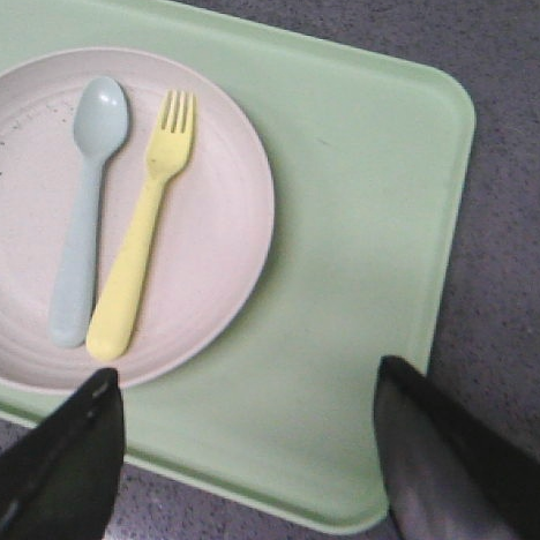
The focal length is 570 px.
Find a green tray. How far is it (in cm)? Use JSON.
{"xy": [261, 424], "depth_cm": 29.0}
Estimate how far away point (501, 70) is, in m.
0.365
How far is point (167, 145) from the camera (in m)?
0.336
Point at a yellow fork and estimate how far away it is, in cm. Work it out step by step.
Position in the image: (171, 142)
Endpoints: (101, 359), (187, 93)
Apparent span = √((187 − 101)² + (359 − 93)²) = 280 px
Actual span ≈ 16.3 cm
Distance = focal length × actual span / apparent span = 570 × 16.3 / 280 = 33.2 cm
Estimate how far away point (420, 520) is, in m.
0.092
